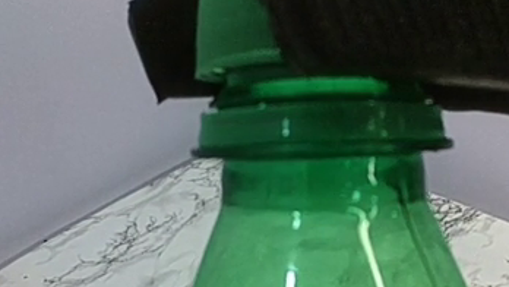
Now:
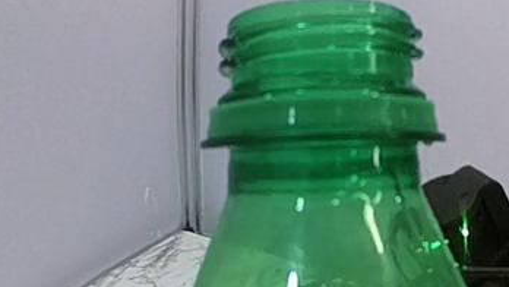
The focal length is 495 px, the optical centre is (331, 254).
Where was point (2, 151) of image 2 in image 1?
[53, 37]
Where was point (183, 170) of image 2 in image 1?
hidden
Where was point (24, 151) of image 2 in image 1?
[79, 38]
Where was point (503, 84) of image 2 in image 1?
out of view
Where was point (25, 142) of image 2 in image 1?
[81, 29]
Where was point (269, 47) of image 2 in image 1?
moved
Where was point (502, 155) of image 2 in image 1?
out of view
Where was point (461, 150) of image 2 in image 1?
out of view
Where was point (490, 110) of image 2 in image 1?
out of view
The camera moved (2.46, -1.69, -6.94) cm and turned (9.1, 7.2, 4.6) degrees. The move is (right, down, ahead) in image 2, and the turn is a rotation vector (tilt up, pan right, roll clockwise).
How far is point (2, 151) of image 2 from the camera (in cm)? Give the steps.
Same point in image 1: (53, 37)
Lens distortion: too large to triangulate
Depth by eye ≈ 54.8 cm
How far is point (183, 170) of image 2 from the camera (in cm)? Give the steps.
Same point in image 1: hidden, so can't triangulate
Depth by eye ≈ 92.3 cm
